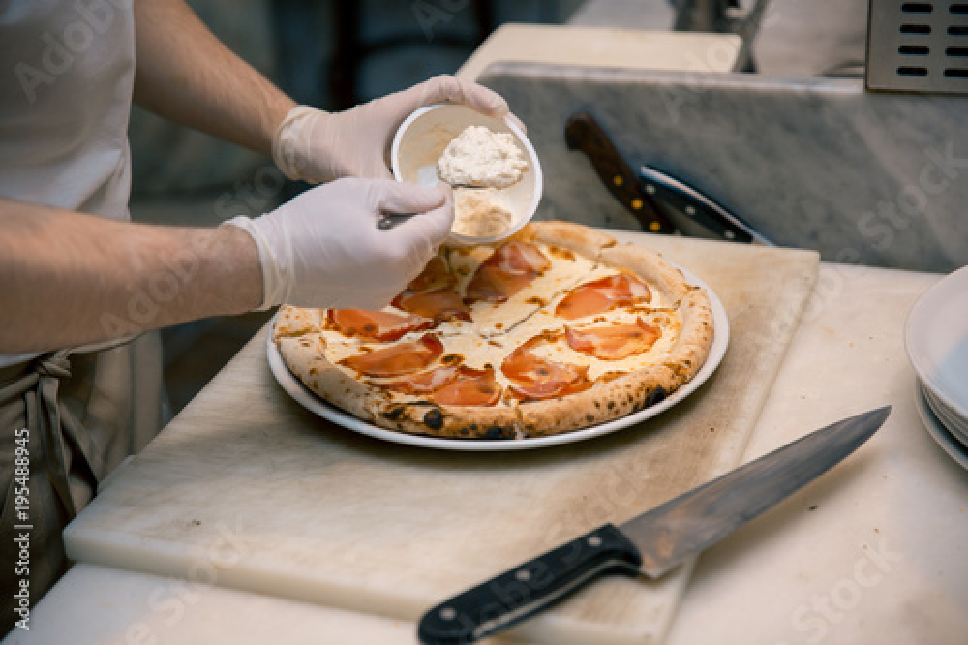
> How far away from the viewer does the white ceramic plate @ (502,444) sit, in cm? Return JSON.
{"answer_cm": 103.9}
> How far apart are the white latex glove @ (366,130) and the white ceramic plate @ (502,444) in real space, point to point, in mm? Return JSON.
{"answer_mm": 321}
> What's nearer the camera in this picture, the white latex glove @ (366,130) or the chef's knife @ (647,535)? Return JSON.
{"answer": "chef's knife"}
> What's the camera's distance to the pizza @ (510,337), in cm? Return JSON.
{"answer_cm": 118.8}
